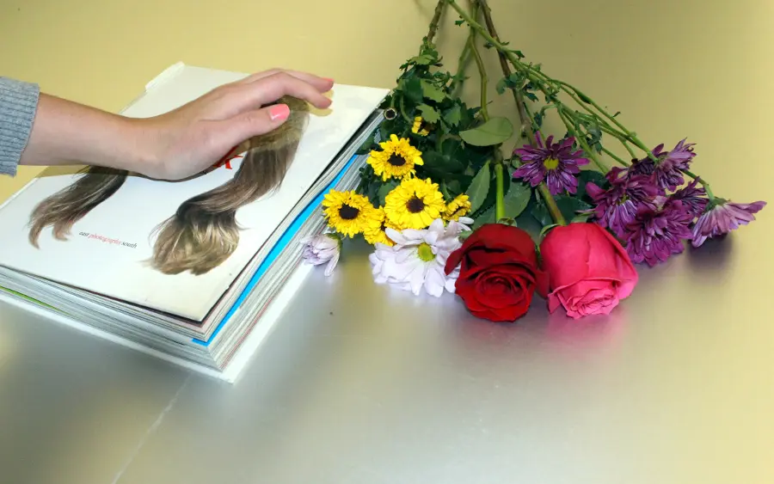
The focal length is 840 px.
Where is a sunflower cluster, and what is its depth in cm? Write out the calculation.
Location: (396, 202)
Edges: (324, 216), (467, 195)
Size in pixels = sqrt((467 - 324)^2 + (216 - 195)^2) = 145 px
Real size ≈ 9.5 cm
Depth = focal length * real size / size in pixels = 840 * 9.5 / 145 = 55.0 cm
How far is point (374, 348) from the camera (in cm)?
52.4
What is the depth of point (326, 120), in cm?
59.5
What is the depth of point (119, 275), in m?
0.51
